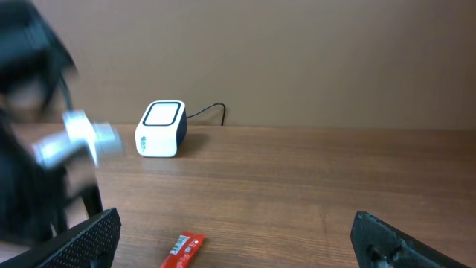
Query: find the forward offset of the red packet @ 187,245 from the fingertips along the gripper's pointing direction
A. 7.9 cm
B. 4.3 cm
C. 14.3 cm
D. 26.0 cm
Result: C.
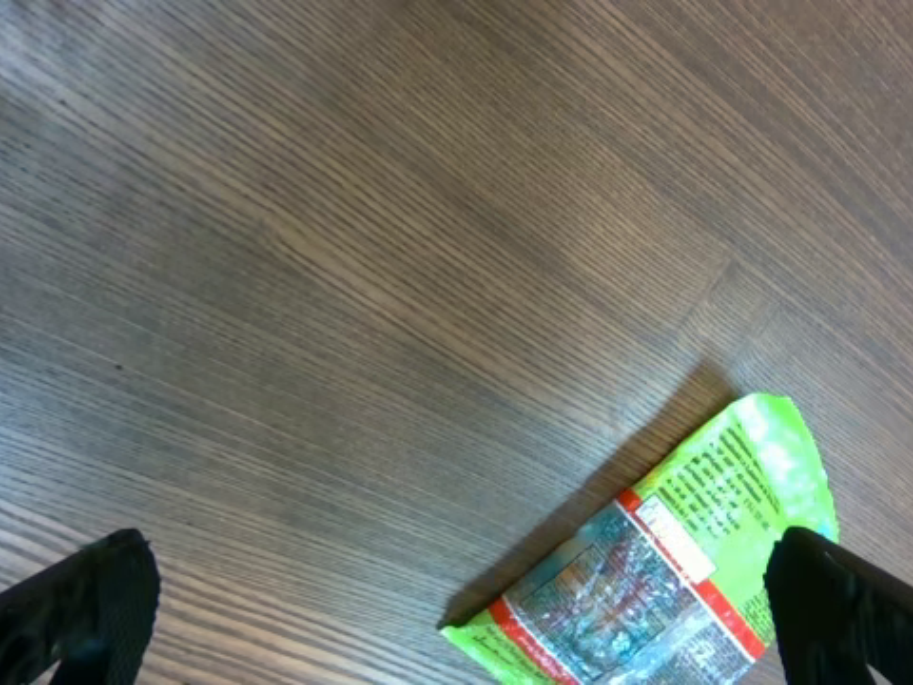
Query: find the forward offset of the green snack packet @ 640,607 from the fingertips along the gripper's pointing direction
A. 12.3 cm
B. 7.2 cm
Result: A.
